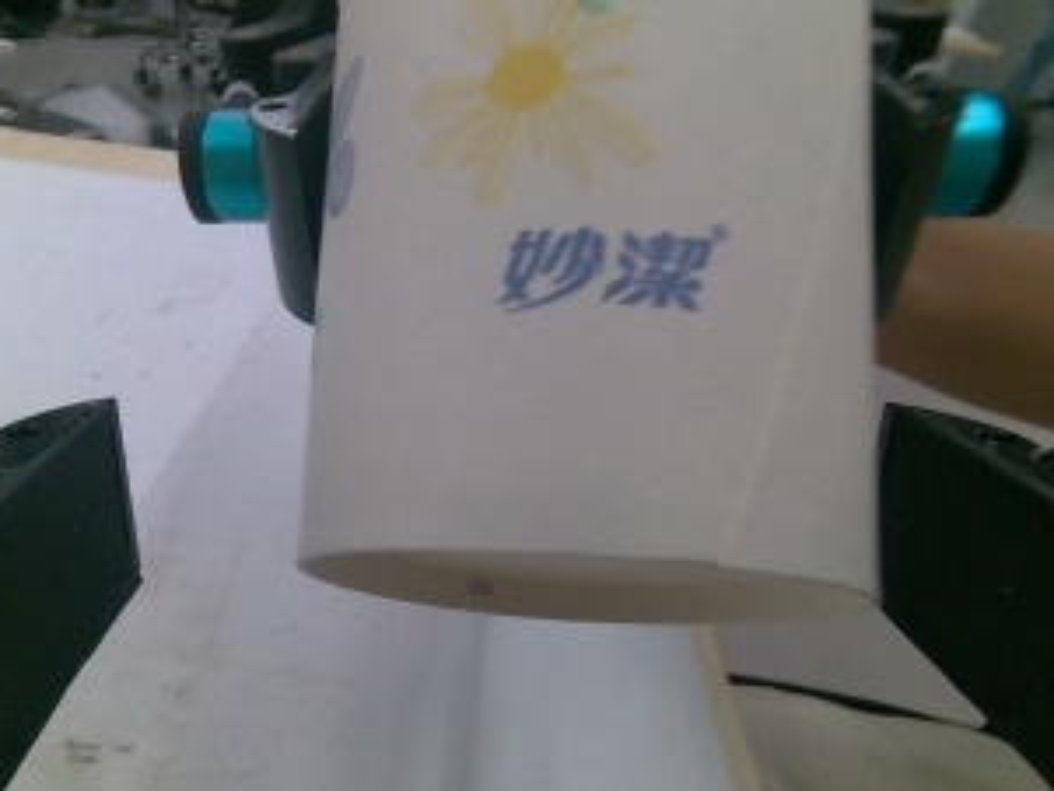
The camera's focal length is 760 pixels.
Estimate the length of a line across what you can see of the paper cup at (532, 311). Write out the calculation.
True span ≈ 5.8 cm
Edge pixels: (320, 311), (870, 311)
Span in the image = 870 - 320 = 550 px
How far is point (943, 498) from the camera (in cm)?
8.5
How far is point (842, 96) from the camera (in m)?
0.077
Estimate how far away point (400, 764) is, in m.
0.190
